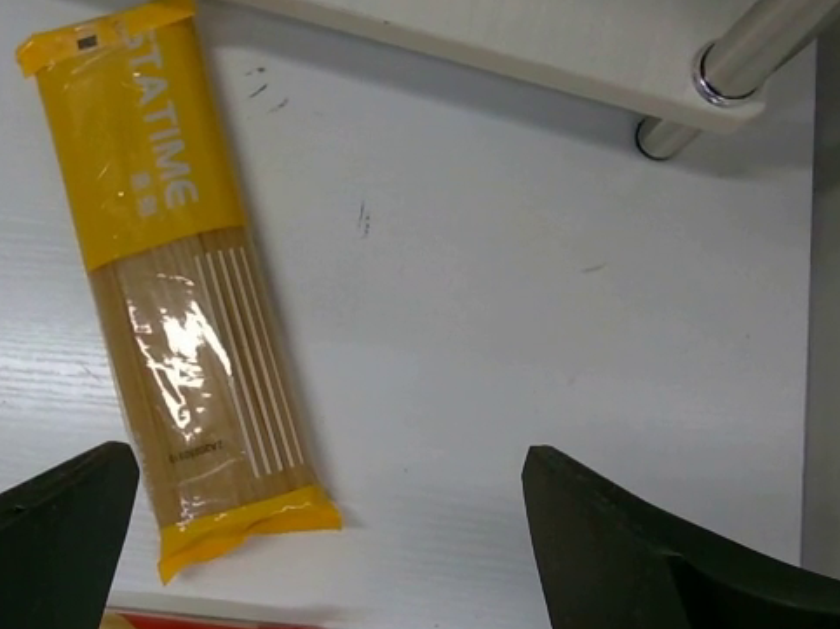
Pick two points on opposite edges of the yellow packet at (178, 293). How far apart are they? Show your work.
Real span: about 26.2 cm
Endpoints: (100, 20), (248, 535)
Apparent span = sqrt((248 - 100)^2 + (535 - 20)^2) = 536 px
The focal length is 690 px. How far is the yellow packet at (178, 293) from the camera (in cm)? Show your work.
Distance from the camera = focal length * real span / apparent span = 690 * 26.2 / 536 = 33.7 cm
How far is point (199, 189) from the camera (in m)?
0.328
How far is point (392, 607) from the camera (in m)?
0.339
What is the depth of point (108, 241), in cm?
33.0
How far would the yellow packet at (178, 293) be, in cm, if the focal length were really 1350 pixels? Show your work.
Distance from the camera = focal length * real span / apparent span = 1350 * 26.2 / 536 = 66.0 cm
